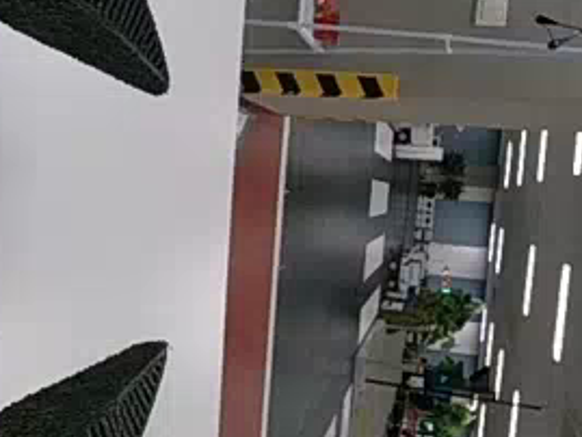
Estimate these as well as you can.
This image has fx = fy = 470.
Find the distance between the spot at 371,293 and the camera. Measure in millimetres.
About 7484 millimetres.
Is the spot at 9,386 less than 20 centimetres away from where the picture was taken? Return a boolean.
False
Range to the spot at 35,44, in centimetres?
About 30 centimetres.
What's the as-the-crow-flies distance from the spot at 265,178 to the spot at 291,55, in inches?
About 40 inches.
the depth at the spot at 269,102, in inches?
About 97 inches.
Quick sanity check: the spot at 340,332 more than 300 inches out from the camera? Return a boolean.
False
